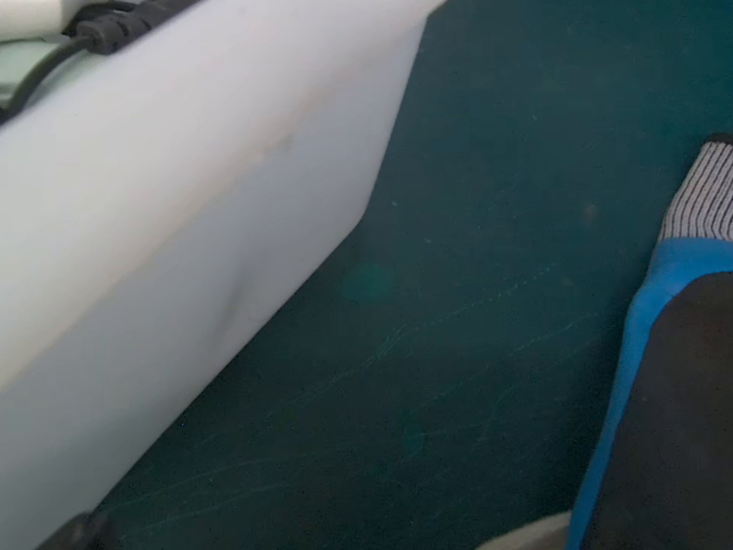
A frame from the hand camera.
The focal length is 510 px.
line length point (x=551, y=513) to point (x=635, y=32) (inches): 9.5
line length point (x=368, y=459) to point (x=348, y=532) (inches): 0.8
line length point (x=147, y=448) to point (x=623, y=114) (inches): 9.5
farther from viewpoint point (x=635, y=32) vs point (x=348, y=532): point (x=635, y=32)
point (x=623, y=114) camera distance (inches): 9.7
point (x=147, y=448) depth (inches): 6.1
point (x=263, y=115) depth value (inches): 2.7
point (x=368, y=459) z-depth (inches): 6.4
